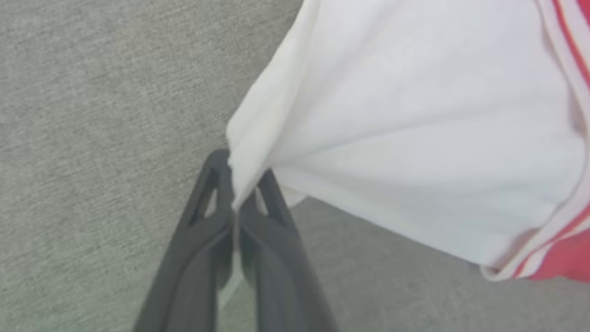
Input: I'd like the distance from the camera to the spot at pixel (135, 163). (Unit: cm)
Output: Roughly 14.9 cm from the viewpoint.
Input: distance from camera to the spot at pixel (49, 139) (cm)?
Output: 14.7 cm or so.
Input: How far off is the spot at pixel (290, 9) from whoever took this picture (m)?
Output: Maybe 0.159 m.
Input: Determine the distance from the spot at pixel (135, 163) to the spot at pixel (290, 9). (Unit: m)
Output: The distance is about 0.083 m.
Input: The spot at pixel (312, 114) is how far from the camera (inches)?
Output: 5.2 in, roughly.
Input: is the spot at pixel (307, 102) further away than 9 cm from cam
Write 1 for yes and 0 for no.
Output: 1
